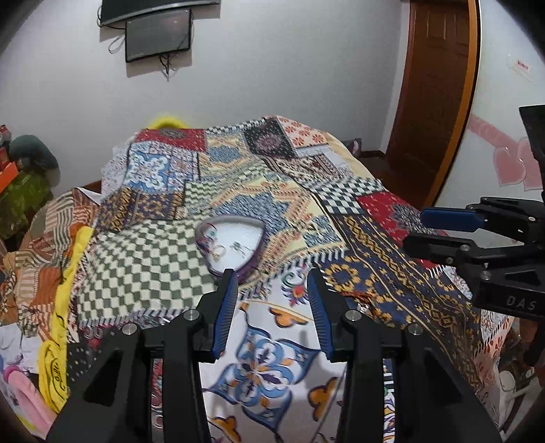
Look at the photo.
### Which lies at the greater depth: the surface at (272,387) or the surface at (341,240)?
surface at (341,240)

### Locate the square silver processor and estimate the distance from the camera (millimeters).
not in view

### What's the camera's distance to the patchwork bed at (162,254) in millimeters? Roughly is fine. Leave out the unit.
288

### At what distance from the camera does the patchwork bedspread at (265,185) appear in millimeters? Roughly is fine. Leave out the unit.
411

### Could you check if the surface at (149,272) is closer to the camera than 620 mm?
yep

